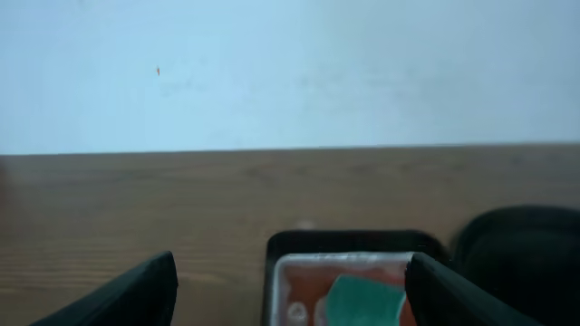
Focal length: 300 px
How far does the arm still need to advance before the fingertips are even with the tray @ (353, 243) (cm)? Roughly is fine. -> 19
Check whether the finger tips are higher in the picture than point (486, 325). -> yes
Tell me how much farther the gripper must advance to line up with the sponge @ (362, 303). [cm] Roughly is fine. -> 11
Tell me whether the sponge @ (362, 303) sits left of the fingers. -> no
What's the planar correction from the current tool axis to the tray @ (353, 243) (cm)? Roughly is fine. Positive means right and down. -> [7, 16]
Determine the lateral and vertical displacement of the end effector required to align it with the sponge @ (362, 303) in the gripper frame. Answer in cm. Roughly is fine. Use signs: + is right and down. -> [6, 15]
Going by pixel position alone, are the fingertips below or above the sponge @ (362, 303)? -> above
